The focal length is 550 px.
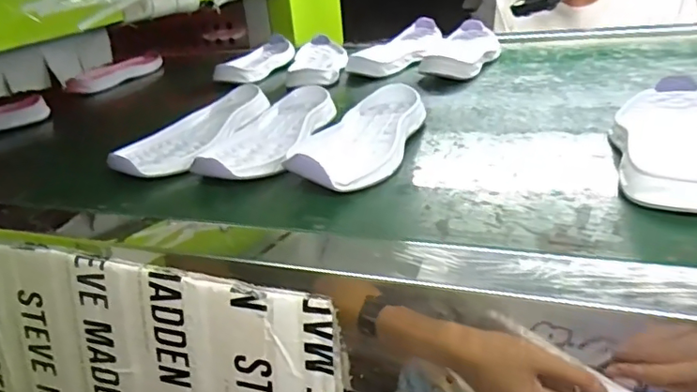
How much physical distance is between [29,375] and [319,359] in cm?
25.6

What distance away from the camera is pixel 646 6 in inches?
52.56

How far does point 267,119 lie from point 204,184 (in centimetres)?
12.7

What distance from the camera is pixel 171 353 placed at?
14.37 inches

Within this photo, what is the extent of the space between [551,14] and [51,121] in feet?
3.774

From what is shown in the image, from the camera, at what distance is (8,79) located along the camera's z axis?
51.0 centimetres

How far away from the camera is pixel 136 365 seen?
37.6 cm

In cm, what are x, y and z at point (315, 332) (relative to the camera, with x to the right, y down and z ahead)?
(-1.9, 7.9, 32.0)

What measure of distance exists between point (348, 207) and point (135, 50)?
867 millimetres

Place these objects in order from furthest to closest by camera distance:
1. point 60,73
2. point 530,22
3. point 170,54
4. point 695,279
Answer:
point 530,22 → point 170,54 → point 60,73 → point 695,279

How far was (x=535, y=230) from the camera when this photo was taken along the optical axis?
351 mm

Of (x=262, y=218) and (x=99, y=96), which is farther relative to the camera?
(x=99, y=96)

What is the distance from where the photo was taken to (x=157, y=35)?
1131 millimetres

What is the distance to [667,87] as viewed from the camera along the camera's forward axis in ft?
1.704

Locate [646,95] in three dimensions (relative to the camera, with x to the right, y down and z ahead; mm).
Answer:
(269, -92, 523)

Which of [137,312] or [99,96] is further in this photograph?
[99,96]

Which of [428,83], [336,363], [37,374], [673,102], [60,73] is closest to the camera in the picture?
[336,363]

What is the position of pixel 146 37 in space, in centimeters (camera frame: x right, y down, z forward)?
(-42.0, -33.0, 111.0)

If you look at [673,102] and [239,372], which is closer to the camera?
[239,372]

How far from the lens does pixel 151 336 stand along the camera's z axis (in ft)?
1.195

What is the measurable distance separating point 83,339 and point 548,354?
36.4 cm

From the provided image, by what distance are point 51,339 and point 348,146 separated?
0.283 meters

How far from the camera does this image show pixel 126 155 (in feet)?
1.690
